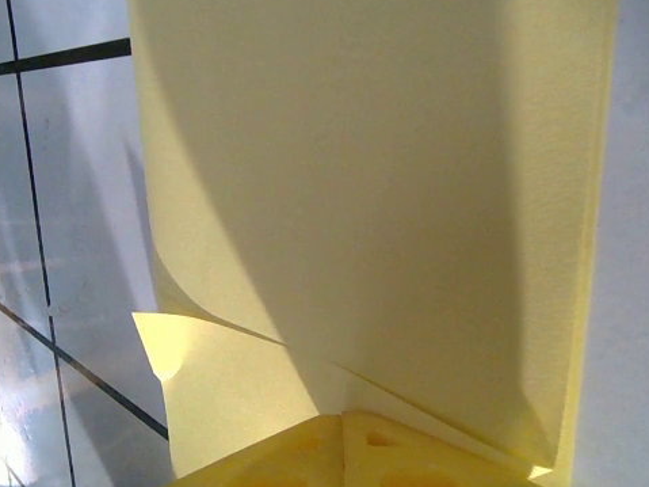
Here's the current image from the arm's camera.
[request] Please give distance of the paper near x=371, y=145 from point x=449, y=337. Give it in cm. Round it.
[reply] 3cm.
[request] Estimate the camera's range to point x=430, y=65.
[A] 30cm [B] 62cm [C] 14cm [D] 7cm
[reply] [D]
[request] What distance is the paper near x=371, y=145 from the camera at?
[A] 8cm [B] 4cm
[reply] [A]
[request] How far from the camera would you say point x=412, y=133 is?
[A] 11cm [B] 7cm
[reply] [B]
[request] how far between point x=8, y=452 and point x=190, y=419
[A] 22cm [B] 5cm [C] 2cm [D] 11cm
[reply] [A]
